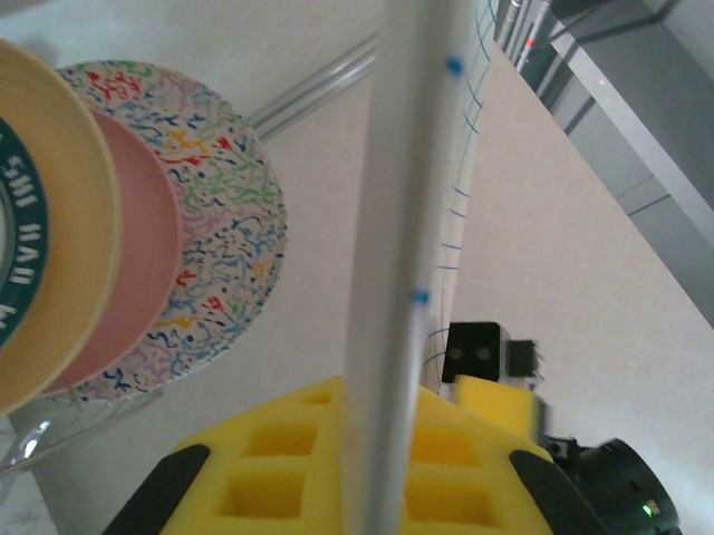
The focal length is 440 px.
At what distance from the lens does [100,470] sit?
681 millimetres

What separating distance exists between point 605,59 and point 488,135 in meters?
2.658

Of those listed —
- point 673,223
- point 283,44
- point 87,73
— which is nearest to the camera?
point 87,73

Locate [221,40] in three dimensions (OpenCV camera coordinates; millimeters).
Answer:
(-158, -265, 510)

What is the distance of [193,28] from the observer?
0.472m

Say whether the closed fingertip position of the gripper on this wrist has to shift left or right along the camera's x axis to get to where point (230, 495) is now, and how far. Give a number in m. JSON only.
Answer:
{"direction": "left", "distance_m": 0.018}

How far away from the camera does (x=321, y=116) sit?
2.305ft

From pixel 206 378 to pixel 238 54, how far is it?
469 mm

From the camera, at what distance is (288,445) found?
72 millimetres

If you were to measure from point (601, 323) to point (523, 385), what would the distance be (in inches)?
16.61

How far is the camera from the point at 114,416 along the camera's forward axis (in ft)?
2.257

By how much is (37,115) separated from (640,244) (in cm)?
69.2

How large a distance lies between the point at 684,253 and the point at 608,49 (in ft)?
4.817

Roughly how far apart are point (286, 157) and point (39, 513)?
0.623 meters

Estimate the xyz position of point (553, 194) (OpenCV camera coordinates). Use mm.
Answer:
(292, -105, 639)

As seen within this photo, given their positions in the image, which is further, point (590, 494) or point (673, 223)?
point (673, 223)

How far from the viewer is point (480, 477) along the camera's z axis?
5.8 cm

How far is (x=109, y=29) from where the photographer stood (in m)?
0.421

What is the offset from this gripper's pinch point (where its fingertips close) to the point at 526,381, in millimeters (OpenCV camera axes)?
(104, 42, 172)

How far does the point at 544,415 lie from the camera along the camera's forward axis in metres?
0.206

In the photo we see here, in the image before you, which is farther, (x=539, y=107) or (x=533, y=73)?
(x=533, y=73)

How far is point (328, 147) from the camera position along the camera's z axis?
0.695 metres

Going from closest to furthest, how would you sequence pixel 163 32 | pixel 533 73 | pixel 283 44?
pixel 163 32
pixel 283 44
pixel 533 73

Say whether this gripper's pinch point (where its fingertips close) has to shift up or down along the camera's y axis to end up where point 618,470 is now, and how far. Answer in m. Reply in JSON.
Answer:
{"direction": "down", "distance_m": 0.098}

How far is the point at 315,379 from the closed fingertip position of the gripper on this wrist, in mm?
580

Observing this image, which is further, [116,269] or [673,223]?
[673,223]

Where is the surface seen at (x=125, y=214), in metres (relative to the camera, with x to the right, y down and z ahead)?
(-0.151, -0.034, 0.285)
